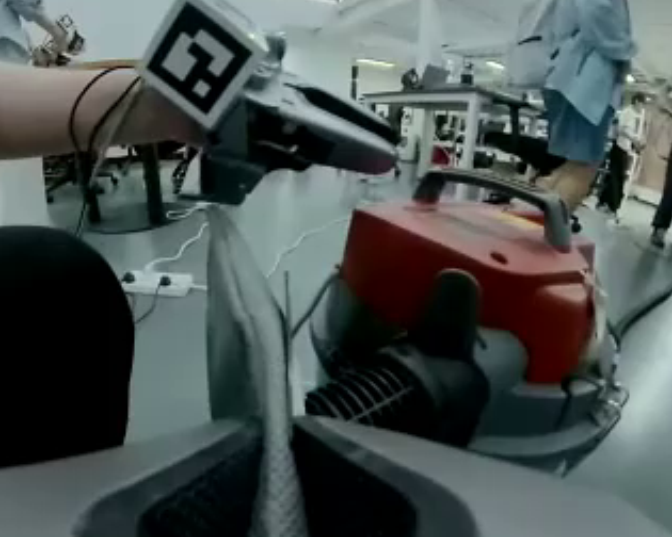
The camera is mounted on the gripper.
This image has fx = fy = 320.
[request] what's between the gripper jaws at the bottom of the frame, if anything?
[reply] A thin grey piece of textured, flexible-looking material is between the jaws.
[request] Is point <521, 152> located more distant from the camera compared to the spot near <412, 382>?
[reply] Yes
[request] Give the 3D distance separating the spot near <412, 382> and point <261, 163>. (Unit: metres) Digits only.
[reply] 0.192
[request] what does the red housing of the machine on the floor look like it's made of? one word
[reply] Plastic
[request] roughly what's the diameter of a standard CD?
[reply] About 12 cm
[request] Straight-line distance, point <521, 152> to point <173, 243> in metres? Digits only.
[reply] 2.033
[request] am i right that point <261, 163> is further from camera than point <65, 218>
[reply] No
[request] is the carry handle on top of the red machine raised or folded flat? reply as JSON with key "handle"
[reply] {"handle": "raised"}
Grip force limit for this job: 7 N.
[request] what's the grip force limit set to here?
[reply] The grip force limit is set to 7 N.
